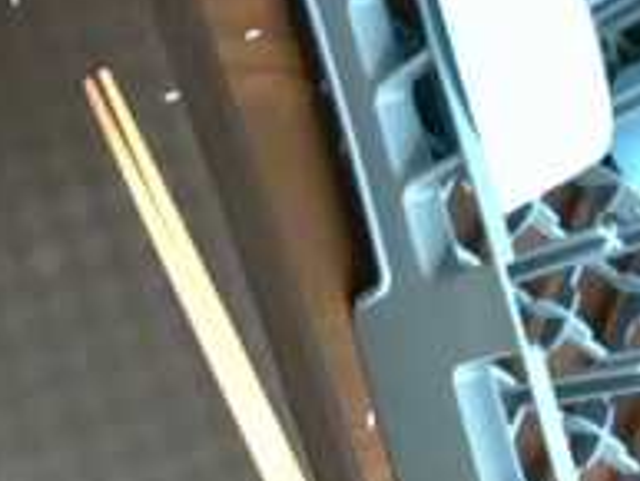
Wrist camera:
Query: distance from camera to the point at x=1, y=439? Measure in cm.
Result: approximately 37.9 cm
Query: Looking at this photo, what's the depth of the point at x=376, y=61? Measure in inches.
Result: approximately 16.3 in
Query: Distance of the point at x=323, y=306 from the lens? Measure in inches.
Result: approximately 17.7 in
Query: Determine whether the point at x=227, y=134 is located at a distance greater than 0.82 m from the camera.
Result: no
